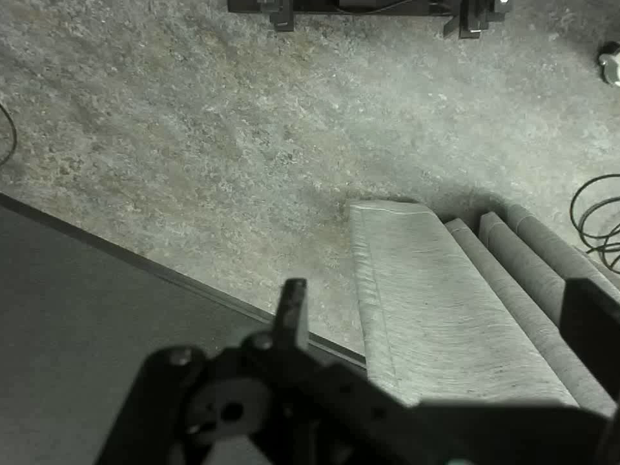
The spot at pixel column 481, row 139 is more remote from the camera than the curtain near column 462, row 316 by 0.58 metres.
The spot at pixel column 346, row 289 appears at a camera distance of 1.38 metres.
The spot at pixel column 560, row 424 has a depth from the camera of 0.09 metres.
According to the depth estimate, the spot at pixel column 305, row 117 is 1.24 metres from the camera.
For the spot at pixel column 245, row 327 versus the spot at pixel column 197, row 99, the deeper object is the spot at pixel column 245, row 327.
